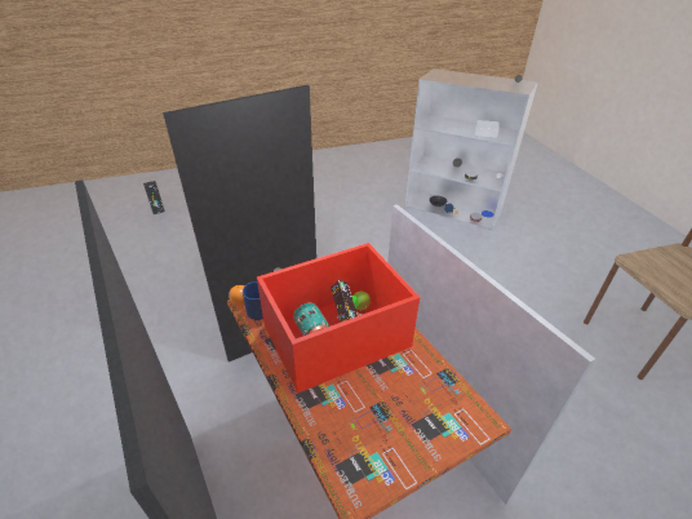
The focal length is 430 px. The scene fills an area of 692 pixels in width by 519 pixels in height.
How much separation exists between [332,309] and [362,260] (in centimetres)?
20.6

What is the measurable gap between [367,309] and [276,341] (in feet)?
1.186

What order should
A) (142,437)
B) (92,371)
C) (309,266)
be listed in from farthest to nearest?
1. (92,371)
2. (309,266)
3. (142,437)

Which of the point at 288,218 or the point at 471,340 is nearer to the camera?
the point at 471,340

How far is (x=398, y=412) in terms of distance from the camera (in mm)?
1223

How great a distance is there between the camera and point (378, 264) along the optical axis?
4.676 ft

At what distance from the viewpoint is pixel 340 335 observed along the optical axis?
1.198m

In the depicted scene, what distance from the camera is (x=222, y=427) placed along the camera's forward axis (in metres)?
1.940

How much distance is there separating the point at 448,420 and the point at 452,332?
0.506 m

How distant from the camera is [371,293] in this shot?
1.551m

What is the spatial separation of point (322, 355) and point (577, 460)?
1361 mm

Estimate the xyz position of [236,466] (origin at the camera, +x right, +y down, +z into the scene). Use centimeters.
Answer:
(-46.4, 88.3, 180.4)

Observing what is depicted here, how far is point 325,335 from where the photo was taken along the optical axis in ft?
3.835

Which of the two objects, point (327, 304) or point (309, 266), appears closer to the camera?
point (309, 266)

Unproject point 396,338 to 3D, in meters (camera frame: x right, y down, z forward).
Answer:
(0.157, 0.245, 1.342)

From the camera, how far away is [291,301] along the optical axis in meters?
1.446

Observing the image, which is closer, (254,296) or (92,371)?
(254,296)

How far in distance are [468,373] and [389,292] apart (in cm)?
52.3

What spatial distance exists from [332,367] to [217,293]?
0.879m

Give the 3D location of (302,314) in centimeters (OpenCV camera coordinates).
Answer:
(-14.0, 17.9, 139.7)

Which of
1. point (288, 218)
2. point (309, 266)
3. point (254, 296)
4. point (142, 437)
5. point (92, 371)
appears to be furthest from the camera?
point (92, 371)

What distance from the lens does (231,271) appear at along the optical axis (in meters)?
1.914

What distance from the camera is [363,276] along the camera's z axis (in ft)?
5.073
